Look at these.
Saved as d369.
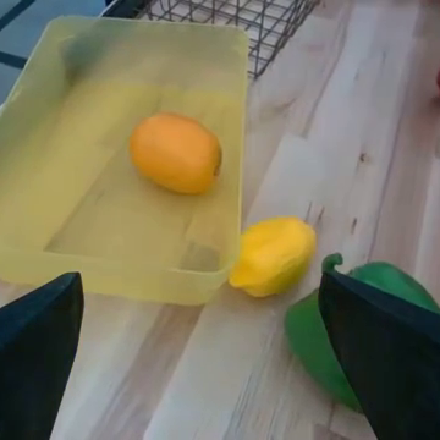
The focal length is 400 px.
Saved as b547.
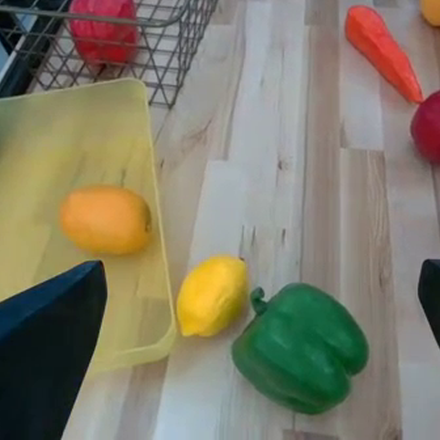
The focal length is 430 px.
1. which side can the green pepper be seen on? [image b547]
right
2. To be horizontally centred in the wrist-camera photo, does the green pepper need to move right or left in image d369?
left
